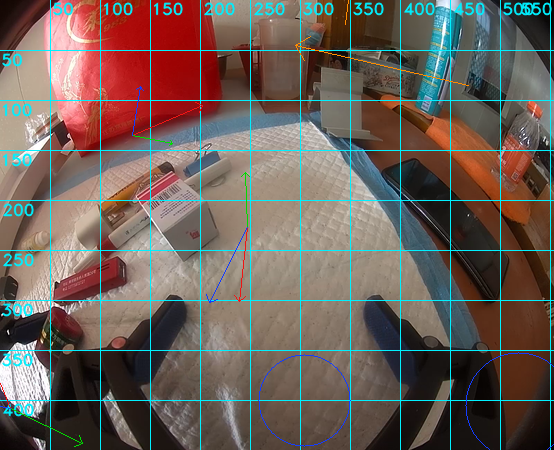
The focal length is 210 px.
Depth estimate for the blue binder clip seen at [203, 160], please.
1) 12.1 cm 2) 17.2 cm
2) 17.2 cm
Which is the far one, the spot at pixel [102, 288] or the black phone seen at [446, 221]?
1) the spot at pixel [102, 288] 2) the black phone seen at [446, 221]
2) the black phone seen at [446, 221]
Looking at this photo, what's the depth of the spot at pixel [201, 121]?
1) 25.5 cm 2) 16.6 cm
1) 25.5 cm
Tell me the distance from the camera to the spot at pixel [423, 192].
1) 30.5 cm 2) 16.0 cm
2) 16.0 cm
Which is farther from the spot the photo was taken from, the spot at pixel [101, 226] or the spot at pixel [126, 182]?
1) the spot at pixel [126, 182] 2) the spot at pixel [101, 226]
1) the spot at pixel [126, 182]
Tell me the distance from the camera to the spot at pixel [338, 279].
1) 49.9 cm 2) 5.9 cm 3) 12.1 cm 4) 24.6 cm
3) 12.1 cm
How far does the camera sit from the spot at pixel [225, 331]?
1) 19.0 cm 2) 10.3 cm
2) 10.3 cm
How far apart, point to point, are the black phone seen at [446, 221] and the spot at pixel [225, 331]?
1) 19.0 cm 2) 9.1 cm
1) 19.0 cm
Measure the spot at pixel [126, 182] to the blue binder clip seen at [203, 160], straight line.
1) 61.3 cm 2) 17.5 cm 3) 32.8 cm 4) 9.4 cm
4) 9.4 cm
